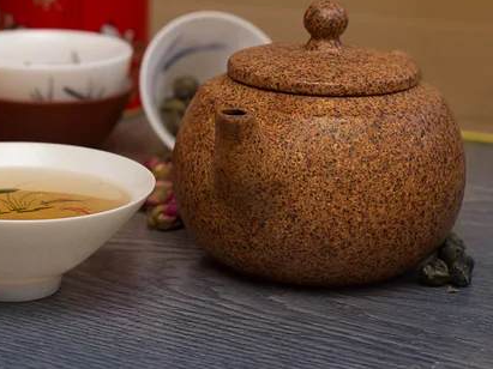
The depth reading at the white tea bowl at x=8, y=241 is 47.1cm.
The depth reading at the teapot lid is 50.2cm.
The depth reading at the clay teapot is 48.4cm.
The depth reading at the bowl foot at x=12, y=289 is 49.8cm.
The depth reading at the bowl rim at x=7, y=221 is 46.7cm.
